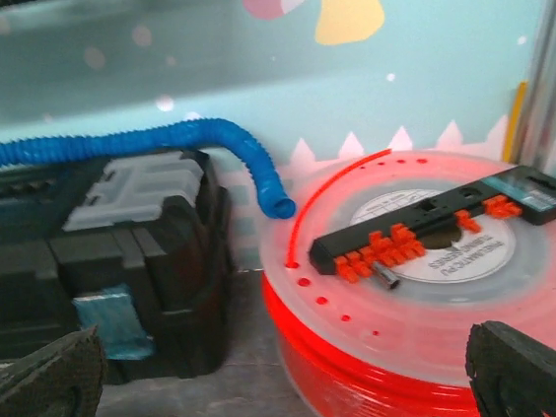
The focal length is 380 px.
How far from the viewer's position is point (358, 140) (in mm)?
477

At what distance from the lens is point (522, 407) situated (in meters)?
0.082

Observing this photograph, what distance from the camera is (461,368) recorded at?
0.786 feet

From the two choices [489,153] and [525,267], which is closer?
[525,267]

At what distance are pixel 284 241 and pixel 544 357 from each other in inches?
11.43

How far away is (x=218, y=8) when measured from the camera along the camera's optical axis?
398 mm

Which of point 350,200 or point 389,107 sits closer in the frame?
point 350,200

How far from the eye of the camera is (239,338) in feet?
1.405

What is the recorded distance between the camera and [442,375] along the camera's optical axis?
23.8 centimetres

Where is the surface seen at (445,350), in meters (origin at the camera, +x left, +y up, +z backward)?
(-0.107, -0.092, -0.251)

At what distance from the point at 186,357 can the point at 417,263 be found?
22.7 centimetres

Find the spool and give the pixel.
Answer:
(432,315)

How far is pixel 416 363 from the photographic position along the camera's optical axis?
24.6 cm

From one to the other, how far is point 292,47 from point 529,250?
0.976 feet

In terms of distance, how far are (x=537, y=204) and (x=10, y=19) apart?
0.538 m

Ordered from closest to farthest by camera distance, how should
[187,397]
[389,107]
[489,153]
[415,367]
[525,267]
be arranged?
[415,367], [525,267], [187,397], [389,107], [489,153]

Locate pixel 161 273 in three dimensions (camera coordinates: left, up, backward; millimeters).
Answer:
(92, -51, -302)

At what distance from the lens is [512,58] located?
433 mm
